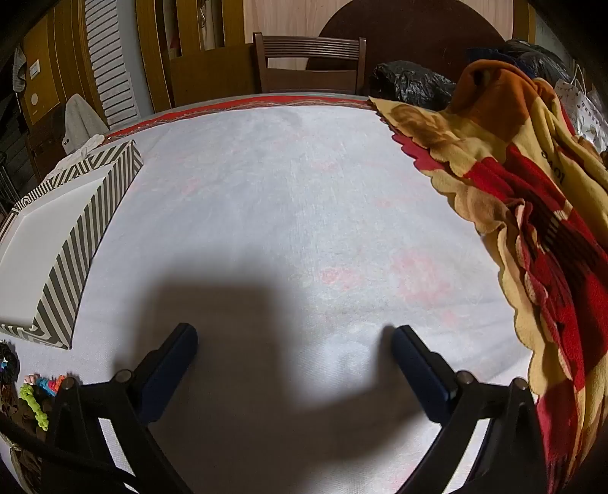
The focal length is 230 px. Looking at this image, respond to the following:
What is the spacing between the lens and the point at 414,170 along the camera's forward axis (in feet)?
0.70

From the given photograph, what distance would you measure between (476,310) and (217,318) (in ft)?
0.54

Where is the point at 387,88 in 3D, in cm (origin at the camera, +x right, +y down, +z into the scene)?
(27.3, -50.0, 50.3)

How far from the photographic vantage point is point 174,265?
0.458ft

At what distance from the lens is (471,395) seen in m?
0.05

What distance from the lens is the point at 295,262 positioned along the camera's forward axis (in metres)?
0.14

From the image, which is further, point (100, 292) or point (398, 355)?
point (100, 292)

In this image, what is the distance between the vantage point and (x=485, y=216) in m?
0.16

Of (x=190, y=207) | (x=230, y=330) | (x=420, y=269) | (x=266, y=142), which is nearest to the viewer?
(x=230, y=330)

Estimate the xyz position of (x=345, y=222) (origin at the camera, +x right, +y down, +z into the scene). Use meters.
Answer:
(0.037, -0.027, 0.163)

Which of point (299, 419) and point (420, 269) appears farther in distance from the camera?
point (420, 269)

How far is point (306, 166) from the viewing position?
0.679 ft

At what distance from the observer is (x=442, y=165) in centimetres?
22.1

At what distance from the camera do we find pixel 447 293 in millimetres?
127

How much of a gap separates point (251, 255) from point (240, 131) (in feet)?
0.68

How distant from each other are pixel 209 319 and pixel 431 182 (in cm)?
23.5

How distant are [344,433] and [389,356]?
4.6cm

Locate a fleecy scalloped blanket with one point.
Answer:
[532, 213]
